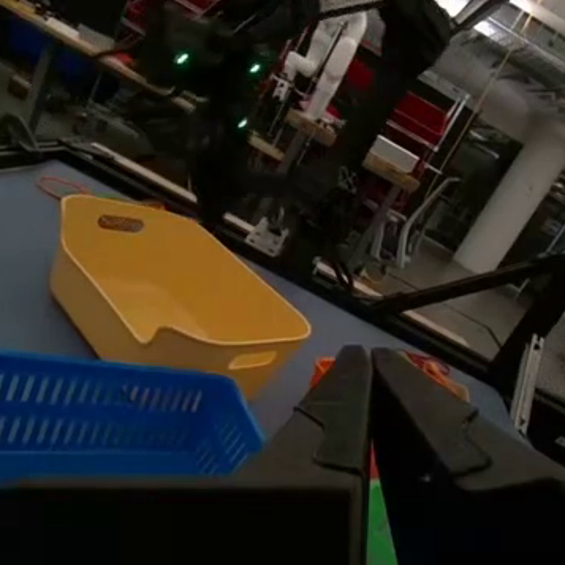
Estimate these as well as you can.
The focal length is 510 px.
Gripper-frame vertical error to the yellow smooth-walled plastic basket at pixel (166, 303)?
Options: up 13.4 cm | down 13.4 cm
down 13.4 cm

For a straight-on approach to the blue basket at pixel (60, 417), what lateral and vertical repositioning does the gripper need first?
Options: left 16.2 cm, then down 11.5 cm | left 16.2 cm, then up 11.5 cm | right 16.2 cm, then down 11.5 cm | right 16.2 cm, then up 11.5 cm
left 16.2 cm, then down 11.5 cm

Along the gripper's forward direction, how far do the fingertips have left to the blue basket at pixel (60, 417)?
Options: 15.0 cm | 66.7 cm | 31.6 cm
15.0 cm

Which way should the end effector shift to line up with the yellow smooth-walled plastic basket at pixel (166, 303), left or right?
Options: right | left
left

